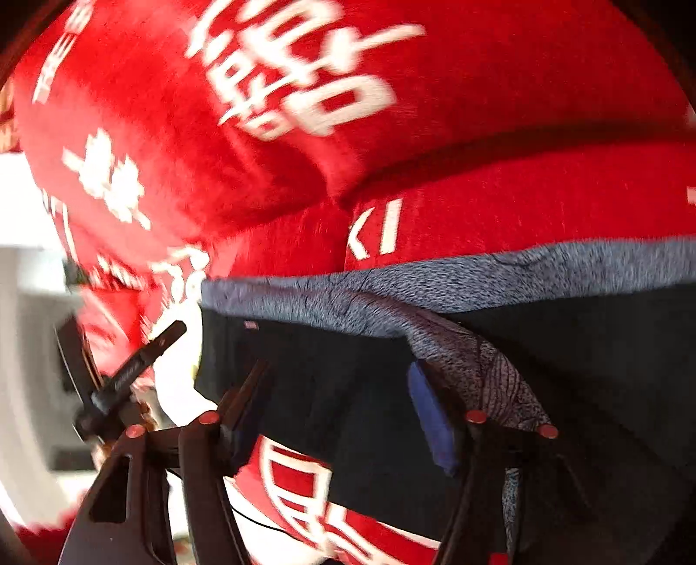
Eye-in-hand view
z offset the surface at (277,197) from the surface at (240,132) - 9 centimeters
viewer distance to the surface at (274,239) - 33 centimeters
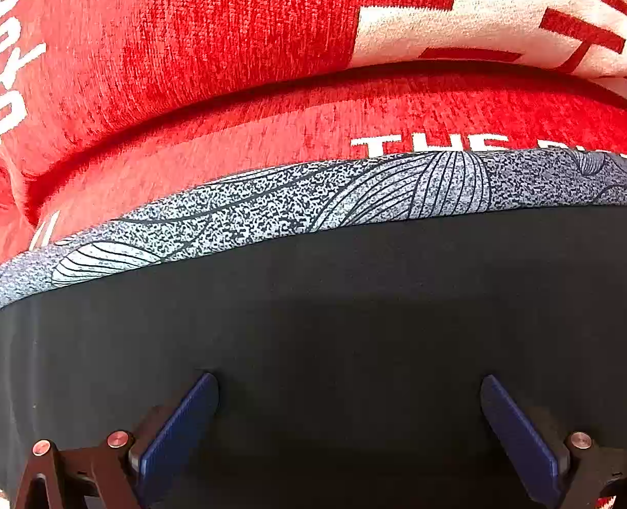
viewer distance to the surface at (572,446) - 5 centimeters
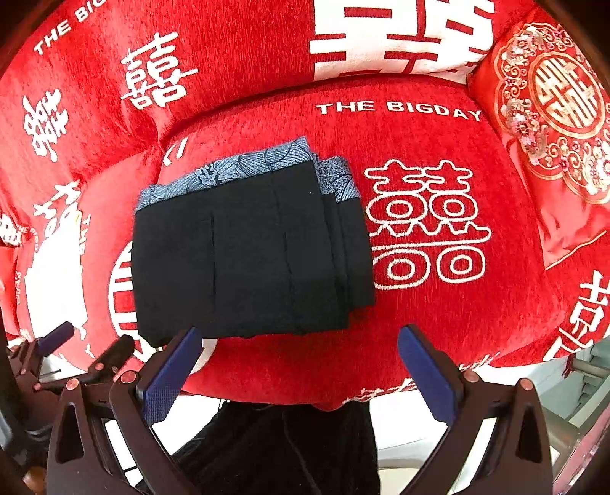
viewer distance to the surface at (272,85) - 30 centimeters
